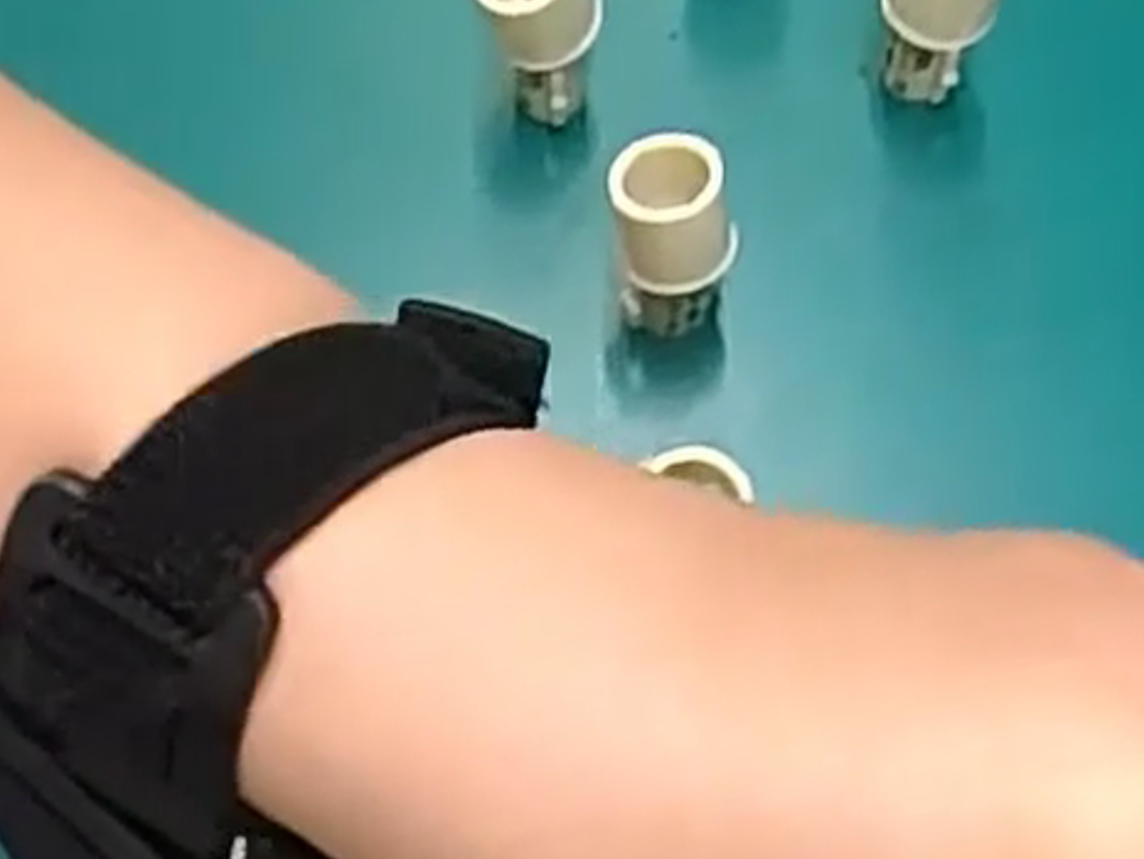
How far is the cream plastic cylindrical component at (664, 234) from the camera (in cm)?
29.2
